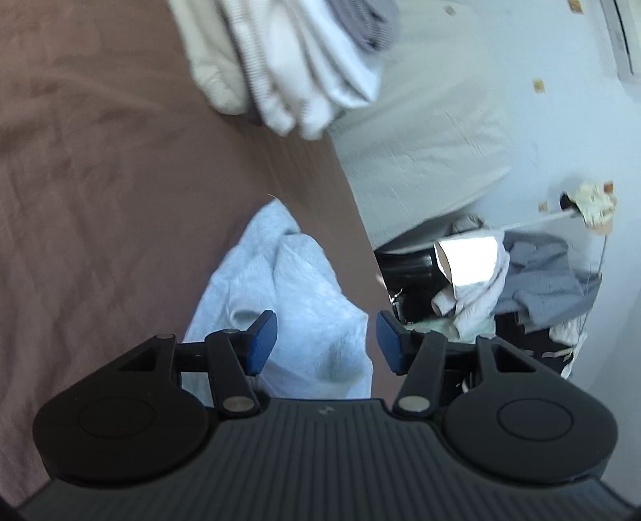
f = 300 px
I want to know how far the surface at column 238, row 172 is from the camera.
0.284 m

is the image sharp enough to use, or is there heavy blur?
It's a bit soft, but the main objects are clear enough to make out.

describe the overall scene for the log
A black two-fingered gripper is over a brown fabric surface, with a crumpled pale cloth lying just ahead of it. A stack of folded laundry sits near the top next to a whitish pillow. On the right, more clothes are piled and hung near a white wall.

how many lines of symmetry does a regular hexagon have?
A regular hexagon has six lines of symmetry.

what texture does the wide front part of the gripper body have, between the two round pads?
fine parallel ridges

